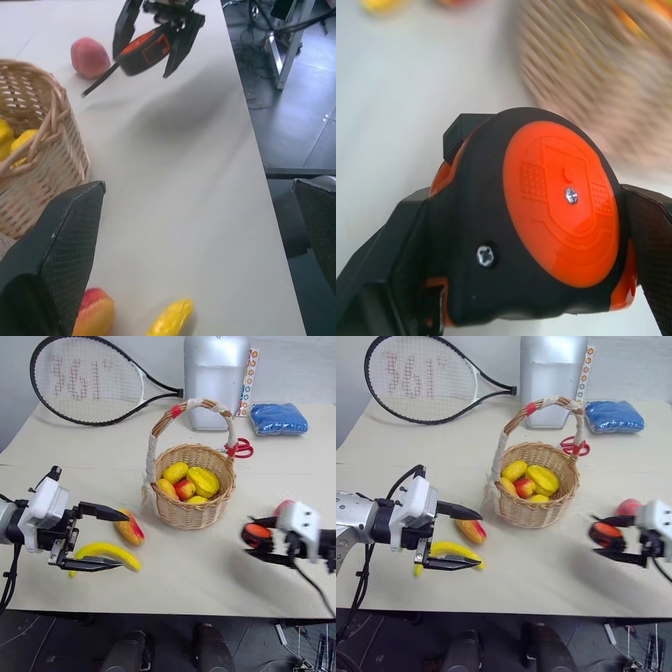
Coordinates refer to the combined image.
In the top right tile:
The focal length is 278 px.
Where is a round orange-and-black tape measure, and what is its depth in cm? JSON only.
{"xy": [537, 227], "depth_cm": 7.4}
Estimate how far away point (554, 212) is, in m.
0.078
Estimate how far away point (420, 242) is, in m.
0.069
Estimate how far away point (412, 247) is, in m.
0.064
